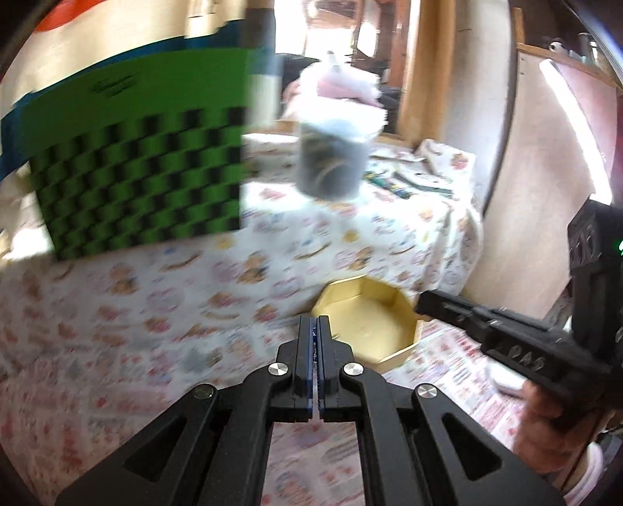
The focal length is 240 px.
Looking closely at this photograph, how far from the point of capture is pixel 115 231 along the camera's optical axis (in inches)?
5.14

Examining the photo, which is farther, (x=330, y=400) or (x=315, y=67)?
(x=315, y=67)

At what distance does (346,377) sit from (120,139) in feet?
0.57

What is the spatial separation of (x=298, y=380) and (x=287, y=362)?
12mm

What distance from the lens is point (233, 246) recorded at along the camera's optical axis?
20.8 cm

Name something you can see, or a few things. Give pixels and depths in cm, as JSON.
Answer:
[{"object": "green checkered box", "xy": [136, 187], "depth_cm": 12.2}, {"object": "grey lidded tub", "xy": [335, 156], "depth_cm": 21.6}, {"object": "yellow octagonal box", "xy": [370, 323], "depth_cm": 29.6}]

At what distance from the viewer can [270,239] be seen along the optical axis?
0.22 metres

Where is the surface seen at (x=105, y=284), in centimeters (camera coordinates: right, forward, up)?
(-19.5, 16.5, -2.4)

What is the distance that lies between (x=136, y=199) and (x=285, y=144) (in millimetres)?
208

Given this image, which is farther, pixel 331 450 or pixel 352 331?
pixel 352 331

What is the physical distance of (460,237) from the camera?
36.7 centimetres

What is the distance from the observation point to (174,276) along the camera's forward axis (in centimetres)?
19.9

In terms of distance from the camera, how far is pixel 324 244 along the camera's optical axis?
0.835ft

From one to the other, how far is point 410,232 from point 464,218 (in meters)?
0.13

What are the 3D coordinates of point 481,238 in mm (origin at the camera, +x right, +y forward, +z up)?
(300, 340, 38)

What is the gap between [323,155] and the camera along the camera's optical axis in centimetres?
21.6

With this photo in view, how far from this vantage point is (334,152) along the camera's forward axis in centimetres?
21.2

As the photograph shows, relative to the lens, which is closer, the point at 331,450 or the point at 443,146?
the point at 331,450
